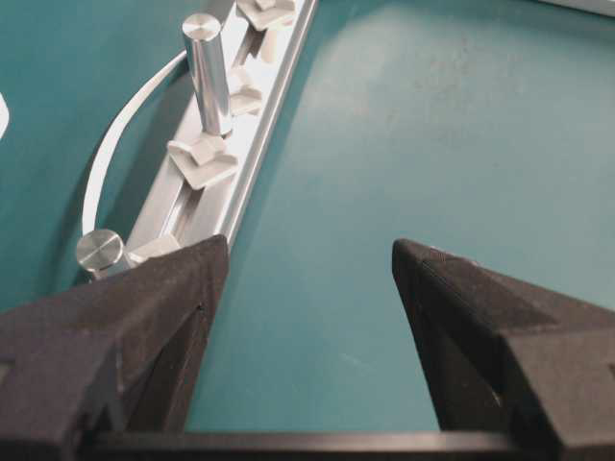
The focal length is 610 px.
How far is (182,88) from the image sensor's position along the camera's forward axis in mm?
276

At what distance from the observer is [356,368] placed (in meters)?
0.22

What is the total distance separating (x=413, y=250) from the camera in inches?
5.82

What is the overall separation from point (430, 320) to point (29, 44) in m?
0.24

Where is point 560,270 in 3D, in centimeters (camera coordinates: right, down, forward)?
(10.4, 1.7, 24.0)

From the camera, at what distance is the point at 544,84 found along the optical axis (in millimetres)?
283

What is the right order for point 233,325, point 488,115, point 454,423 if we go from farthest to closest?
point 488,115
point 233,325
point 454,423

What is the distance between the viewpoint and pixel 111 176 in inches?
10.01

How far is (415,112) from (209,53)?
0.380 ft

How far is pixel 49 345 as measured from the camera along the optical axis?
0.09 m

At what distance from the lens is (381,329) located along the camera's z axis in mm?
228

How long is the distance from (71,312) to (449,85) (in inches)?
8.70

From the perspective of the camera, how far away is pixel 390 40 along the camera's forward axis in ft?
0.96

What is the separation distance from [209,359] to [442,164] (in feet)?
0.42

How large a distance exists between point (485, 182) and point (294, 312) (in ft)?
0.33

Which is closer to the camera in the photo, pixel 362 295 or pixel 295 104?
pixel 362 295

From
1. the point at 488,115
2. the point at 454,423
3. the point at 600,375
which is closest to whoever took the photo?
the point at 600,375

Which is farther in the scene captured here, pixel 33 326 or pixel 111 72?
pixel 111 72

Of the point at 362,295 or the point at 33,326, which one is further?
the point at 362,295

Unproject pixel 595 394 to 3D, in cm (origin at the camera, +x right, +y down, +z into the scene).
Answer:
(4.0, 2.2, 8.0)

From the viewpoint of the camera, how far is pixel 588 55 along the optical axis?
0.29 meters

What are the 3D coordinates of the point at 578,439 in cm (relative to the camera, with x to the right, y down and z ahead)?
(3.4, 2.6, 7.3)
